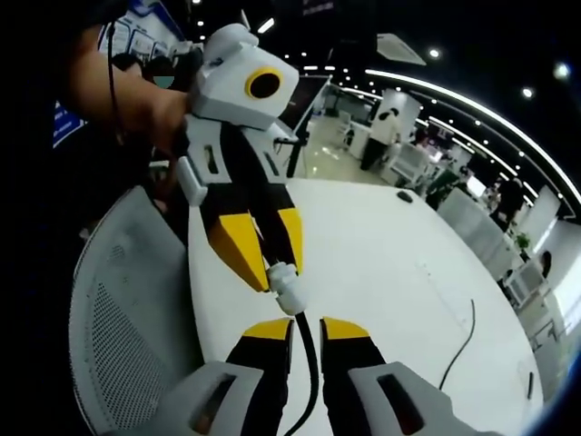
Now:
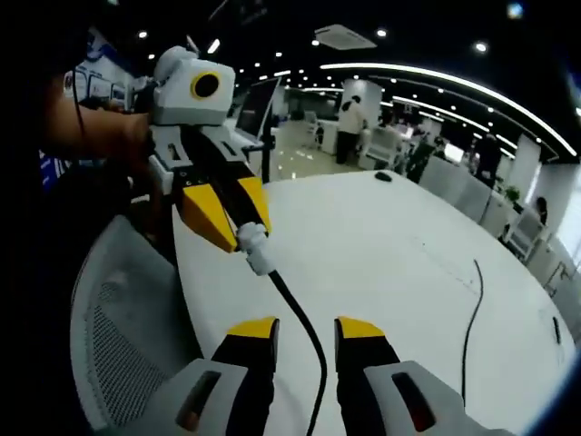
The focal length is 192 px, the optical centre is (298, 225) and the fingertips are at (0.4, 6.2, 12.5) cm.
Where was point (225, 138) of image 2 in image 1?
[268, 148]
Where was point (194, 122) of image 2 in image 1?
[239, 121]
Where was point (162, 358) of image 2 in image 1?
[161, 341]
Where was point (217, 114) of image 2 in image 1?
[266, 119]
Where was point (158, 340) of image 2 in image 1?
[158, 320]
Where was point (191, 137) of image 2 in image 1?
[232, 141]
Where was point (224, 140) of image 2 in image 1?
[267, 150]
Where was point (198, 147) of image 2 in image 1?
[238, 156]
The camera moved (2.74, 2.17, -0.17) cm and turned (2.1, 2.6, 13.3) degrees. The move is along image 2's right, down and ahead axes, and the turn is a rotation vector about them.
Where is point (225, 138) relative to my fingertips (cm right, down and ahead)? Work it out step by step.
Same point in image 1: (268, 148)
Lens distortion: too large to triangulate
Depth by eye ≈ 16.2 cm
Right of the camera ≈ -7.0 cm
Down from the camera ≈ -8.4 cm
Offset = (right, down, depth) − fingertips = (-7.0, -8.4, 16.2) − (0.4, 6.2, 12.5) = (-7.4, -14.6, 3.7) cm
Would the fingertips close on that exact spot? no
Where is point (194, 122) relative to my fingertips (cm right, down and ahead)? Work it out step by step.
Same point in image 1: (239, 121)
Lens distortion: too large to triangulate
Depth by eye ≈ 14.2 cm
Right of the camera ≈ -9.8 cm
Down from the camera ≈ -9.7 cm
Offset = (right, down, depth) − fingertips = (-9.8, -9.7, 14.2) − (0.4, 6.2, 12.5) = (-10.2, -15.9, 1.7) cm
Would the fingertips close on that exact spot? no
